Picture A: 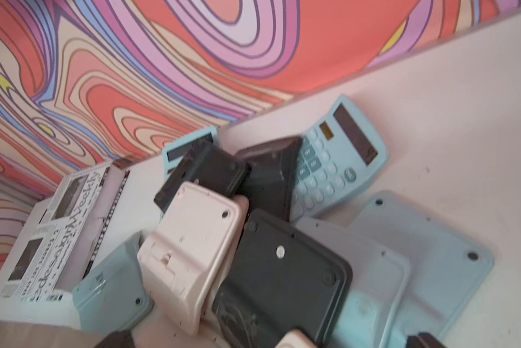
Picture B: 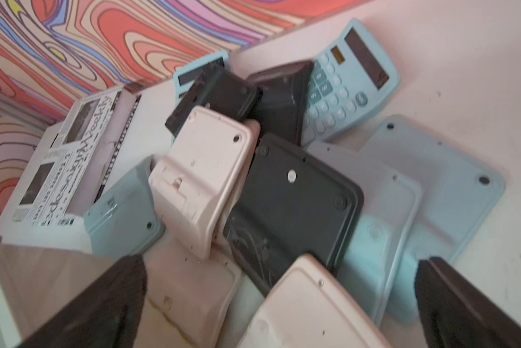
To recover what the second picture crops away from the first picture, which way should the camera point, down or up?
up
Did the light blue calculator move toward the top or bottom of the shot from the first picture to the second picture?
top
